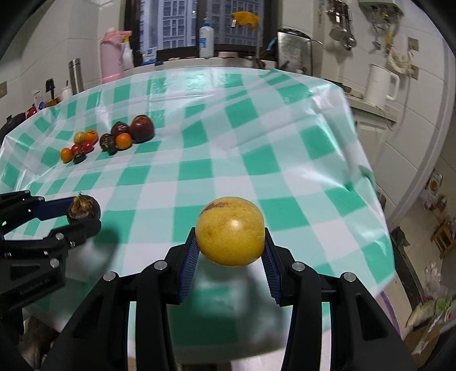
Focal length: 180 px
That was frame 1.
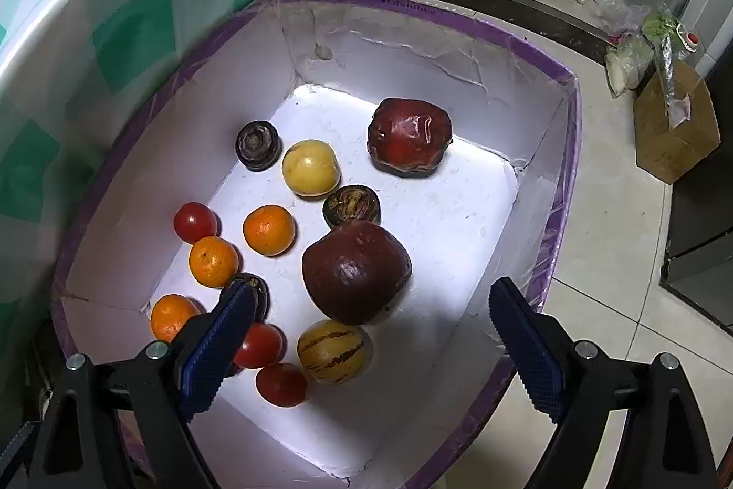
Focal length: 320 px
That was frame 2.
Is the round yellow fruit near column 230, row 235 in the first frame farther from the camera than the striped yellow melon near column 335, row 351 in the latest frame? Nope.
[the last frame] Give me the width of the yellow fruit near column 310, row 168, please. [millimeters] 43 mm.
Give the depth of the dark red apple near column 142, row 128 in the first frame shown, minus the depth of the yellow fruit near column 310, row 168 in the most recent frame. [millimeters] 124 mm.
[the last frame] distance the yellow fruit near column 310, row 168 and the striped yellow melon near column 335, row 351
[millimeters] 129 mm.
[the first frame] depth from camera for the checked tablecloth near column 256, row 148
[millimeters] 310 mm.
